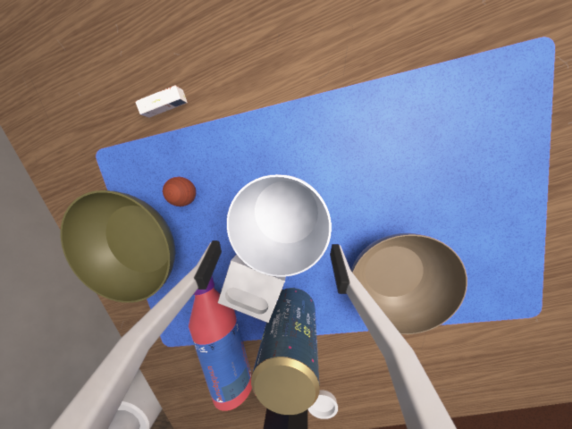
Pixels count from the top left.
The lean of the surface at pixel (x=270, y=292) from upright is 90°.
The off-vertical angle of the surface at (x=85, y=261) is 25°.
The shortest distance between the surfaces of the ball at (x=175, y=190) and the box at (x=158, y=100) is 3.4 in.
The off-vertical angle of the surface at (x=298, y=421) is 0°.
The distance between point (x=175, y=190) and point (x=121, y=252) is 6.3 in.
